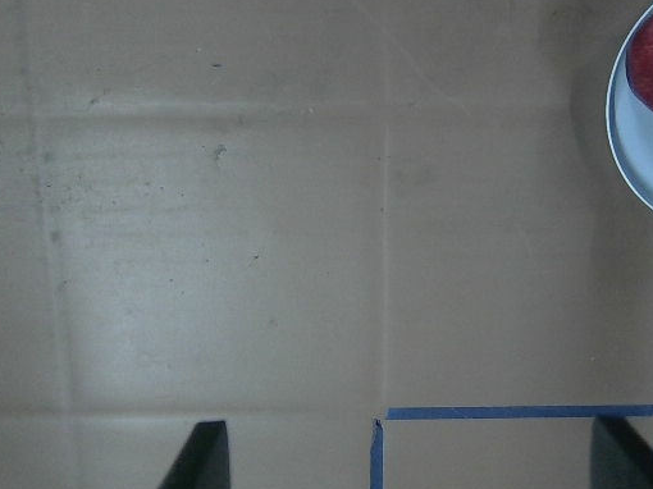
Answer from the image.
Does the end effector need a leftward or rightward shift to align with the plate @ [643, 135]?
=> That's right.
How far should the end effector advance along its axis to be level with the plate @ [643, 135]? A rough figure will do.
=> Approx. 28 cm.
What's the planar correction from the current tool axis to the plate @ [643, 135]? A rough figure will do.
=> Shift 19 cm right and 9 cm up.
